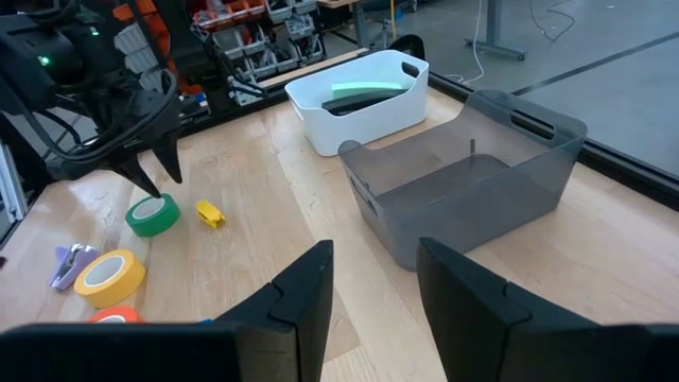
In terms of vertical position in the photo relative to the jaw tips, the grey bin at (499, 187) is further up.
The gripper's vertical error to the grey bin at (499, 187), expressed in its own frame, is 39 mm down.
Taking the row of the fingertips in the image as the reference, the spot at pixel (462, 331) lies below it.
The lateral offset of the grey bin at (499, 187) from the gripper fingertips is 119 mm to the right.
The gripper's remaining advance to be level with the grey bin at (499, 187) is 169 mm.
